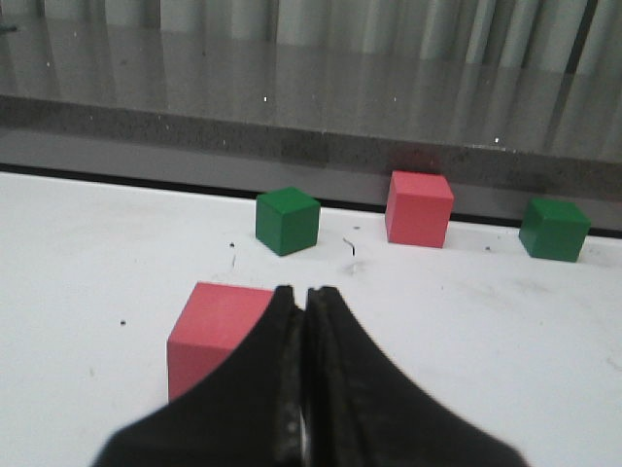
* **the point at (352,306) depth from viewpoint:** 42 centimeters
* **distance from camera to the point at (180,173):** 60 centimeters
* **Euclidean the point at (180,173)–the point at (352,306):** 30 centimeters
* **sensor-to-point at (500,248) distance:** 54 centimeters
* **measured depth of the point at (274,42):** 115 centimeters
* **deeper object, the point at (483,390) vs the point at (256,259):** The point at (256,259)
